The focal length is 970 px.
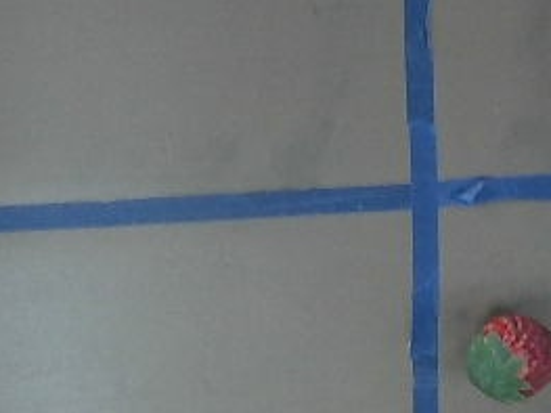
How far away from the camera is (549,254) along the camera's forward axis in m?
0.366

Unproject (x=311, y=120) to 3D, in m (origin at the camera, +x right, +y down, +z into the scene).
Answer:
(0.013, -0.031, 0.358)

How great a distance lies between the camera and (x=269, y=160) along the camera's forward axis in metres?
0.360

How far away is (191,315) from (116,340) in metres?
0.031

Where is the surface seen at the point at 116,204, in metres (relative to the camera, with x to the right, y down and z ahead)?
(-0.059, -0.001, 0.363)

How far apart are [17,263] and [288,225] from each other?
0.336ft

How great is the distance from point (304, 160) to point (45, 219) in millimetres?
99

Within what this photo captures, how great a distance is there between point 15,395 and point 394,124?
0.178 metres

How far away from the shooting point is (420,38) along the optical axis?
0.354 m

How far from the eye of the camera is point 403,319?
1.213 feet

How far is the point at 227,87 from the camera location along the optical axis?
1.169 ft

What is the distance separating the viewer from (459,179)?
36.1cm

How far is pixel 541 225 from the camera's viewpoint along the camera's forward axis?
14.34 inches

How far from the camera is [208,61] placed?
0.355m

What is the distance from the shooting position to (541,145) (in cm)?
35.9

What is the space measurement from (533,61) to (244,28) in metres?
0.104

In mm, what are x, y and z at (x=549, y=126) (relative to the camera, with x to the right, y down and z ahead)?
(100, -29, 358)

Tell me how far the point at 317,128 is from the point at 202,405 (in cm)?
11.6
